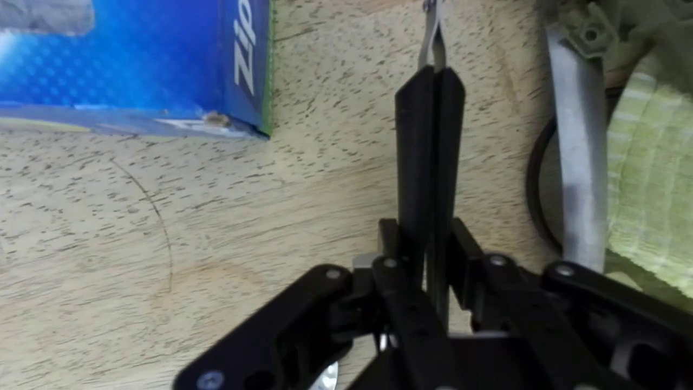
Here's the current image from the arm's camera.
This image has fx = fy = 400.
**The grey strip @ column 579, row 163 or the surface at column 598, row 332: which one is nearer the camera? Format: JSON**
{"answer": "surface at column 598, row 332"}

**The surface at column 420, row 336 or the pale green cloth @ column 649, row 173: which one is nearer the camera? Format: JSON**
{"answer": "surface at column 420, row 336"}

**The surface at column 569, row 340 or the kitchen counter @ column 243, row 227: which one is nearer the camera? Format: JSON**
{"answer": "surface at column 569, row 340"}

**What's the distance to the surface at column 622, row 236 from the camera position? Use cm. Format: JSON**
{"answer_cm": 17.2}

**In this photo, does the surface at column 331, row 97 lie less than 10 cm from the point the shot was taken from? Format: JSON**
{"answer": false}

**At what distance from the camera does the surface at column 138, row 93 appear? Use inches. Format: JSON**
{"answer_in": 4.2}

